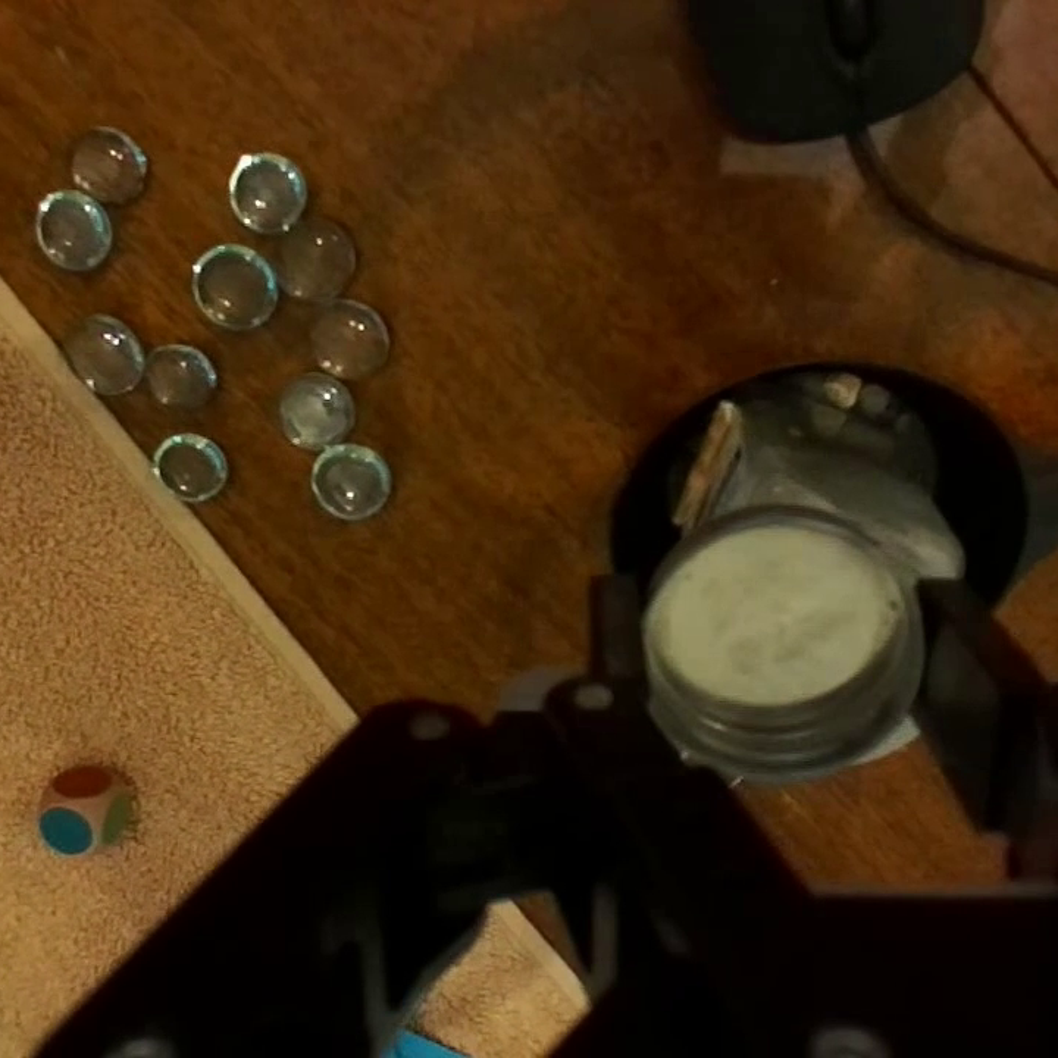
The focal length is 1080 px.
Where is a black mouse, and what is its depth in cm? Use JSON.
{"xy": [839, 66], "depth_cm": 22.5}
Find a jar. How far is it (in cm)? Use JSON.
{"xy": [854, 485], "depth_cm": 20.7}
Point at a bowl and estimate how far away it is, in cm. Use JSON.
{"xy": [986, 470], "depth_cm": 24.6}
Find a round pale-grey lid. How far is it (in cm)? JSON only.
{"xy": [773, 616], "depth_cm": 16.5}
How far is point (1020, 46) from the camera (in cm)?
24.0
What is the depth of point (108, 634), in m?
0.31
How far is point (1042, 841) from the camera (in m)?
0.11
